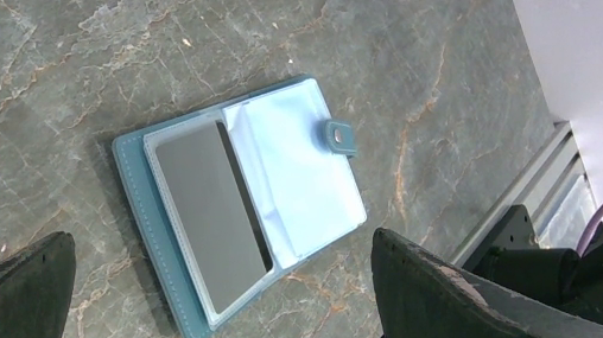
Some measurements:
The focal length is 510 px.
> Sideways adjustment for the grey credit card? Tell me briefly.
1.0 cm left or so.
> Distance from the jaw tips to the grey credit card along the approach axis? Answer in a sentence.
It's 8.2 cm.
